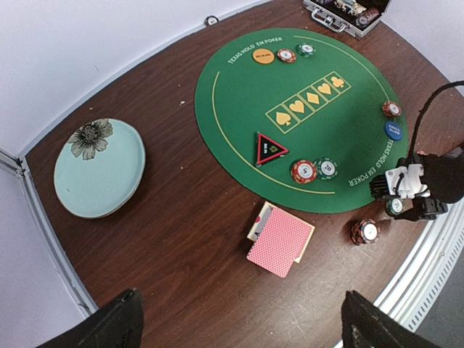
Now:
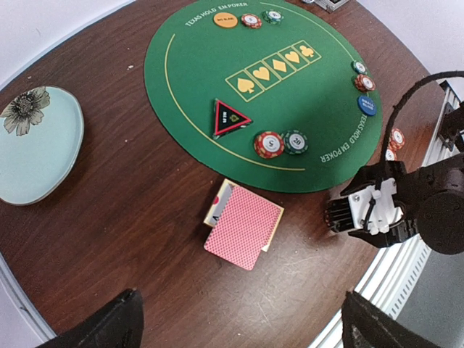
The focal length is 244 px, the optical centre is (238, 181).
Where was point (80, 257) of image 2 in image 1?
[140, 263]
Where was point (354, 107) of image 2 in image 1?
[381, 133]
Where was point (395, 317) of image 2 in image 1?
[415, 329]
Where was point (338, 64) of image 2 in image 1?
[367, 93]
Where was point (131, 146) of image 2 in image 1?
[186, 172]
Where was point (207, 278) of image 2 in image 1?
[248, 284]
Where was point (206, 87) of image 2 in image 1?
[249, 121]
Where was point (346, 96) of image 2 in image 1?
[374, 123]
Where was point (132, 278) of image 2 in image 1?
[184, 281]
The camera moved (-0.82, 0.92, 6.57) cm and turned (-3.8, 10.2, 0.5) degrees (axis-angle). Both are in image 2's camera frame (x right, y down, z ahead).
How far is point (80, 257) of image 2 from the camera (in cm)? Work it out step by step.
In image 1: (140, 263)
Lens distortion: too large to triangulate
Depth by eye: about 27.2 cm
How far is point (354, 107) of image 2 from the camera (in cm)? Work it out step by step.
In image 1: (381, 133)
Lens distortion: too large to triangulate
Depth by eye: about 43.4 cm
